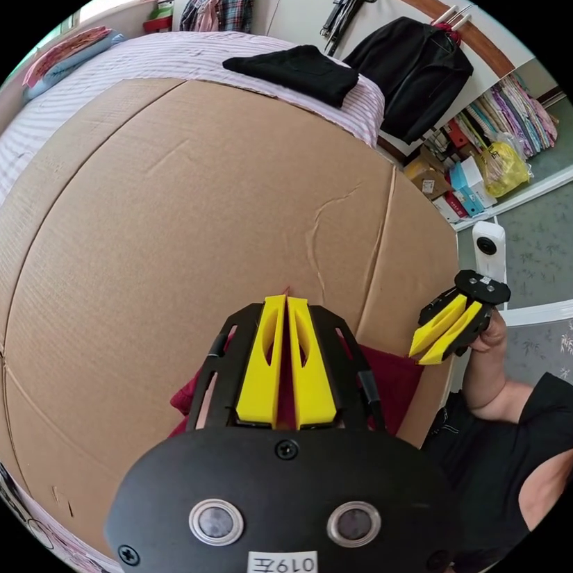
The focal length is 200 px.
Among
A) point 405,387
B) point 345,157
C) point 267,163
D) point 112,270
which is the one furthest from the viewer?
point 345,157

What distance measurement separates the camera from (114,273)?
24.0cm

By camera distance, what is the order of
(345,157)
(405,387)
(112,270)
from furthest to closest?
(345,157)
(405,387)
(112,270)

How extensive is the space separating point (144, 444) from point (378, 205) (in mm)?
659

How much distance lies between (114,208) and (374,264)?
0.51 m

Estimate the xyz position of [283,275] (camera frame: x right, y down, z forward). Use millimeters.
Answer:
(-5, -18, 312)

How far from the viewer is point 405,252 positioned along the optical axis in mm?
402

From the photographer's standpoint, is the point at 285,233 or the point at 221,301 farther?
the point at 285,233

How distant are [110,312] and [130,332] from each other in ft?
0.16

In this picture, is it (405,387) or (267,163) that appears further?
(267,163)

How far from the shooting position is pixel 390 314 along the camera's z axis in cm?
35.6

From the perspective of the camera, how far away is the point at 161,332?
0.809 ft

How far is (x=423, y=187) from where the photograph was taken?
1.71m

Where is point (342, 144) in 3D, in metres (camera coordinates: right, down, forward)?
(0.148, -0.374, 0.427)

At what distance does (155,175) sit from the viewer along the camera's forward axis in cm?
28.8

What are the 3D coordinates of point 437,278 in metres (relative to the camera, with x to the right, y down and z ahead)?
(0.393, -0.026, 0.425)

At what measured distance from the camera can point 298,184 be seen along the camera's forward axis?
14.08 inches

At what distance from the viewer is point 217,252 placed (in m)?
0.29

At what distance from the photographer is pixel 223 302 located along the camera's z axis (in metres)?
0.28

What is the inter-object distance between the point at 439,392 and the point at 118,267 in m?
0.75

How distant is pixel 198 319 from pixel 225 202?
0.20 meters

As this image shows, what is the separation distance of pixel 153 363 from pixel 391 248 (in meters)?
0.49
